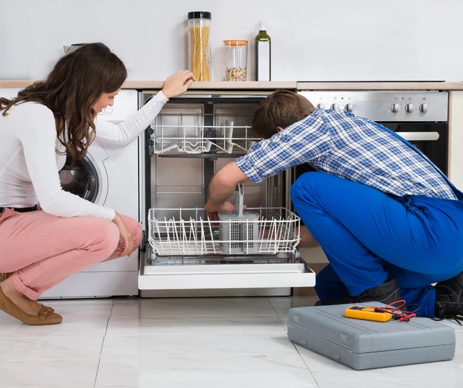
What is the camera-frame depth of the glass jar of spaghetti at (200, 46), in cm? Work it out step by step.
Opposite edges: (199, 11), (199, 81)
Physical size across the view ≈ 37.6 cm
Apparent size = 81 - 11 = 70 px
Focal length ≈ 600 px
Distance from the camera = focal length * physical size / apparent size = 600 * 37.6 / 70 = 322.3 cm
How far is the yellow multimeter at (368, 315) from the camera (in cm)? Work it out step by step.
Opposite edges: (344, 311), (392, 317)
Physical size across the view ≈ 16.2 cm
Apparent size = sqrt((392 - 344)^2 + (317 - 311)^2) = 48 px
Distance from the camera = focal length * physical size / apparent size = 600 * 16.2 / 48 = 202.5 cm
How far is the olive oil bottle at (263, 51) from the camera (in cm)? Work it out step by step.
Opposite edges: (262, 21), (262, 81)
Physical size across the view ≈ 32.6 cm
Apparent size = 81 - 21 = 60 px
Distance from the camera = focal length * physical size / apparent size = 600 * 32.6 / 60 = 326.0 cm
